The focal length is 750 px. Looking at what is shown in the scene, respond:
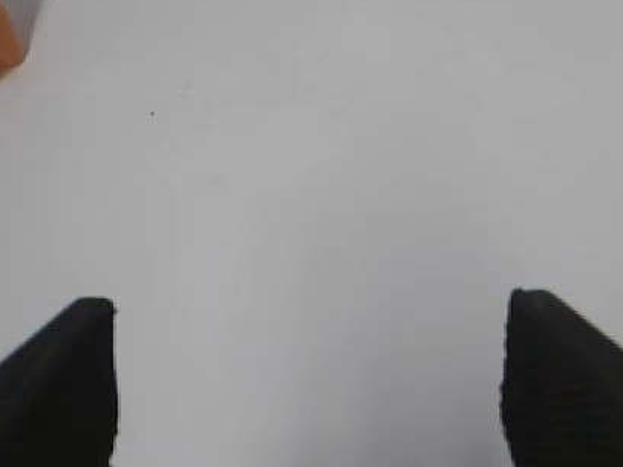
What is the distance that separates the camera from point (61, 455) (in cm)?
9.9

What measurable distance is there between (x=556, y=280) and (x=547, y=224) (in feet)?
0.117

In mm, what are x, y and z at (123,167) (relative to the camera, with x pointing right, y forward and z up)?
(-113, 450, 40)

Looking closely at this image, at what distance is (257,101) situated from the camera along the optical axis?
0.475 metres

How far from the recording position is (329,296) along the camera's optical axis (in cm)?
39.8

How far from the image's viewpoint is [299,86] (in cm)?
48.2

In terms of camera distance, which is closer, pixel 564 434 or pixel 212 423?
pixel 564 434

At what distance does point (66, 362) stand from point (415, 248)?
32.4 centimetres

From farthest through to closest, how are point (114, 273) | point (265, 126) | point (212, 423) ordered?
point (265, 126) → point (114, 273) → point (212, 423)

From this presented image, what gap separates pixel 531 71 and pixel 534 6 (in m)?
0.063

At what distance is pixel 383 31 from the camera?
19.99 inches

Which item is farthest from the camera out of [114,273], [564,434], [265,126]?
[265,126]

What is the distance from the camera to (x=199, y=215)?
0.429 m

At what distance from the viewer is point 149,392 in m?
0.372

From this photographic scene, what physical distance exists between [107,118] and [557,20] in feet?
1.008

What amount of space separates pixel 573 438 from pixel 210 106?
1.332 feet

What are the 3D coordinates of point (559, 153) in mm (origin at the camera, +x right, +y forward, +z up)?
(147, 443, 47)

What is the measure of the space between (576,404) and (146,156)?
39.0 centimetres

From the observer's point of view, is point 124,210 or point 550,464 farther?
point 124,210

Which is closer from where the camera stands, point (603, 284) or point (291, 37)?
point (603, 284)

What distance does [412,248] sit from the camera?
0.411m

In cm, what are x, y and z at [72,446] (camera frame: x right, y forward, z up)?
(-3.2, 10.3, -2.8)

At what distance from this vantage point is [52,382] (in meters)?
0.095
